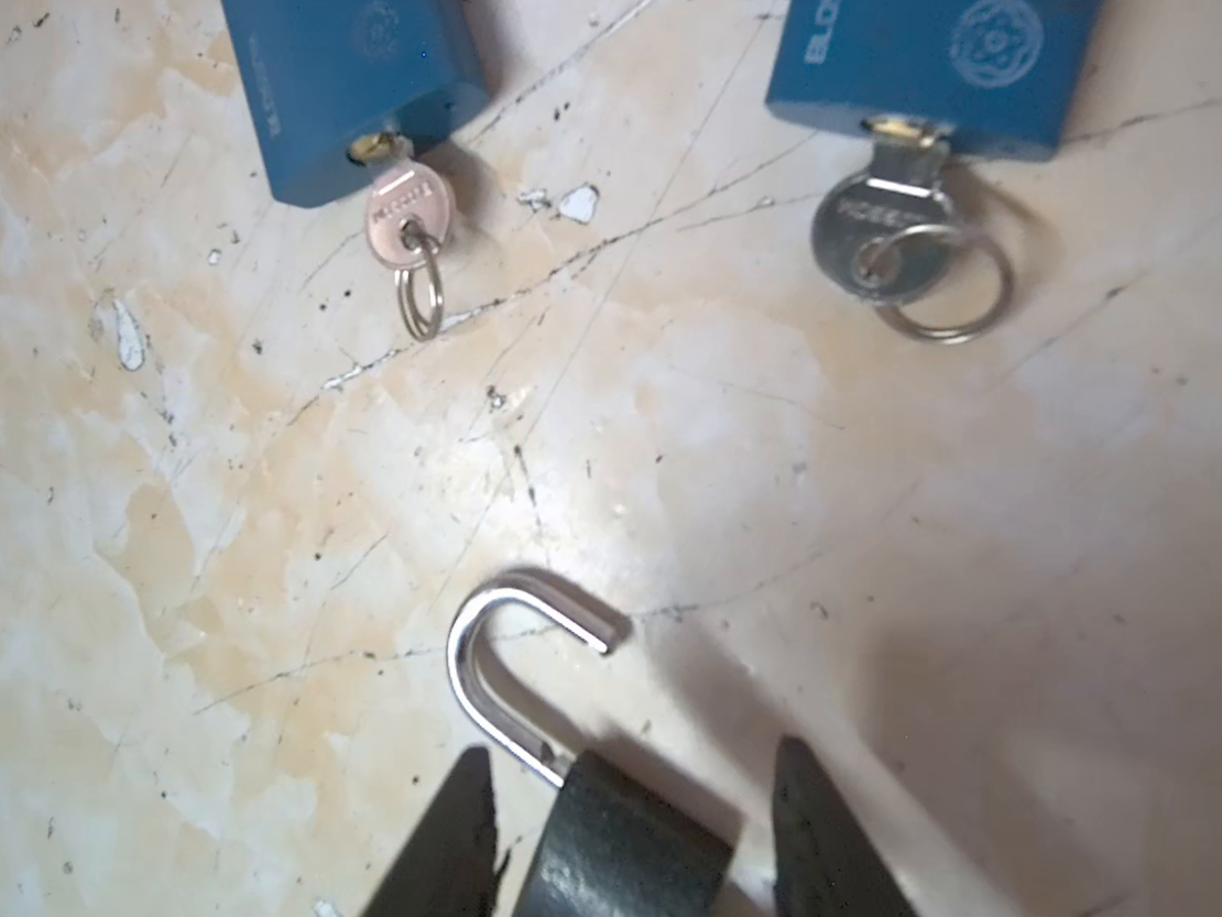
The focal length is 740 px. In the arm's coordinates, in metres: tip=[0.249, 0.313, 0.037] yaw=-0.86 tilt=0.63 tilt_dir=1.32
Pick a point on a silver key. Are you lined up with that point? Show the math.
Silver key: at (886, 199)
Where the gripper would land if it went straight down: (683, 713)
Gap right in the image ≈ 0.032 m
Gap up in the image ≈ 0.073 m
Image right, in the arm's axes = (cos(yaw), sin(yaw)) = (cos(-0.86), sin(-0.86)) = (0.652, -0.758)
Image up, in the arm's axes = (-sin(yaw), cos(yaw)) = (0.758, 0.652)
Move = gap right × image right + gap up × image up = 0.032 × (0.652, -0.758) + 0.073 × (0.758, 0.652) = (0.076, 0.023) m
New position = tip + move = (0.249, 0.313) + (0.076, 0.023) = (0.325, 0.336) m
Length of the move = √(0.076² + 0.023²) = 0.079 m
Lined up (within 0.02 m)? 0.079 ≥ 0.02, so no
